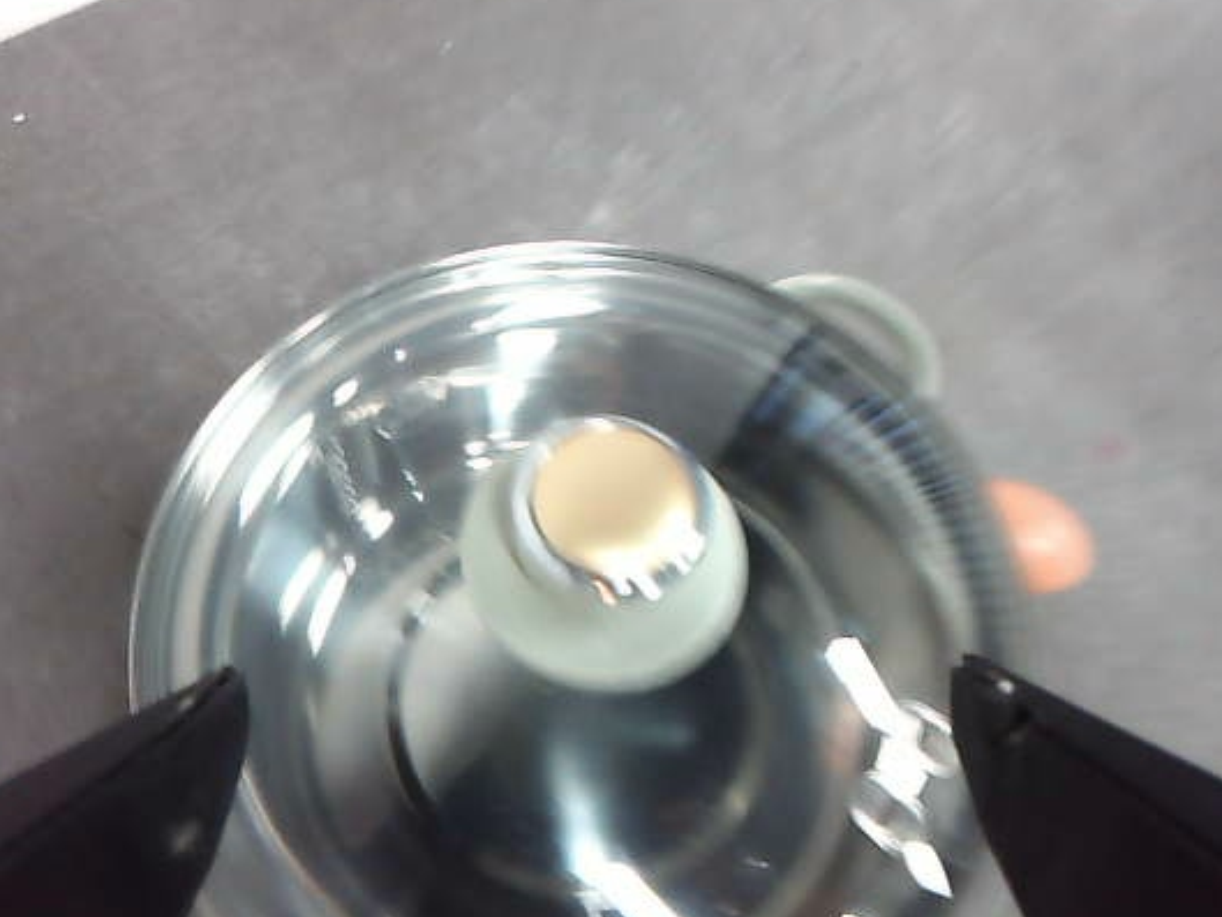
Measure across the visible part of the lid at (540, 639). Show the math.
Physical span ≈ 24.2 cm
Opposite edges: (132, 638), (1008, 642)
Span in the image = √((1008 - 132)² + (642 - 638)²) = 876 px
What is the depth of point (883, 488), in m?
0.335
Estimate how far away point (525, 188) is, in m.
0.530
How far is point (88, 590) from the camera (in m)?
0.418
